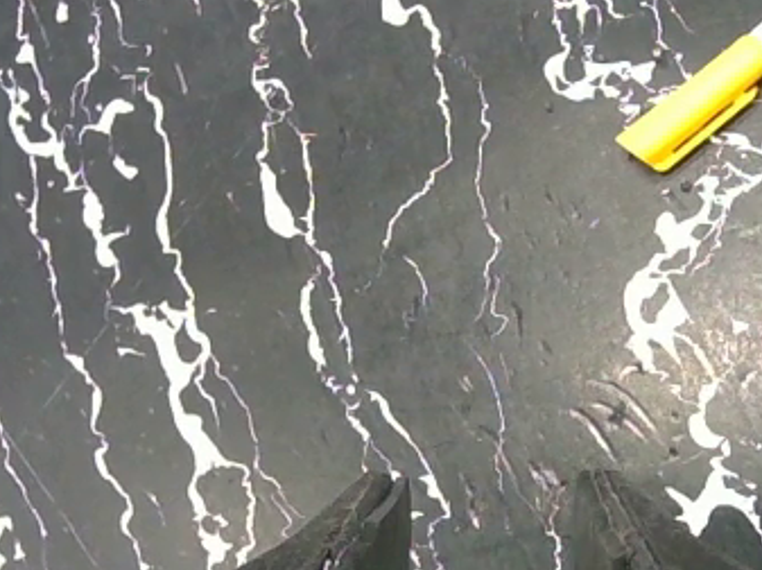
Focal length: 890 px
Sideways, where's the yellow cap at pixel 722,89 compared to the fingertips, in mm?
Right: 64 millimeters
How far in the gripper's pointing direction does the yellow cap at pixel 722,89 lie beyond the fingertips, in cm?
Roughly 11.5 centimeters
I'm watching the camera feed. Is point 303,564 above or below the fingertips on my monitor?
Below
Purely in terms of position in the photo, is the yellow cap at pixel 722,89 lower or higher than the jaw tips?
Higher
